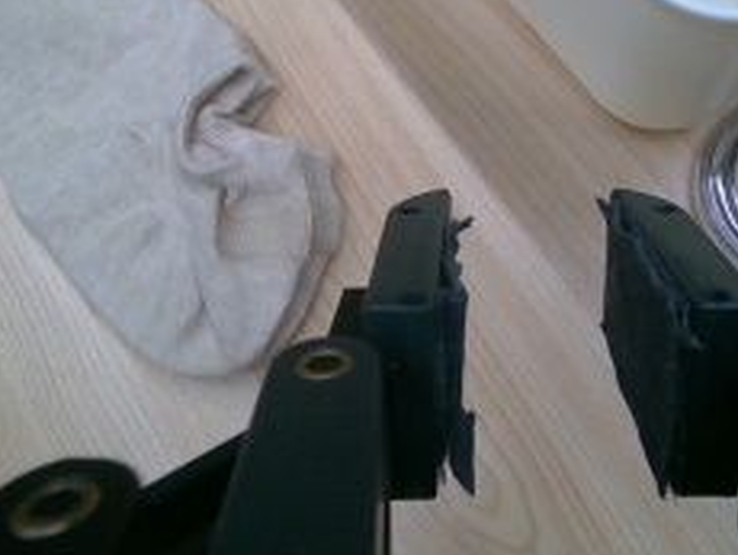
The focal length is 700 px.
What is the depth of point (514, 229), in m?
0.211
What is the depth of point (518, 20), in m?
0.232
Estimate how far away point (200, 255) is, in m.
0.210
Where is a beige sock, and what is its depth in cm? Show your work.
Pixel: (174, 206)
Edges: (19, 214), (238, 42)
Span in the image = √((238 − 19)² + (214 − 42)²) = 278 px
Actual span ≈ 8.7 cm
Depth = focal length × actual span ÷ span in the image = 700 × 8.7 ÷ 278 = 21.9 cm
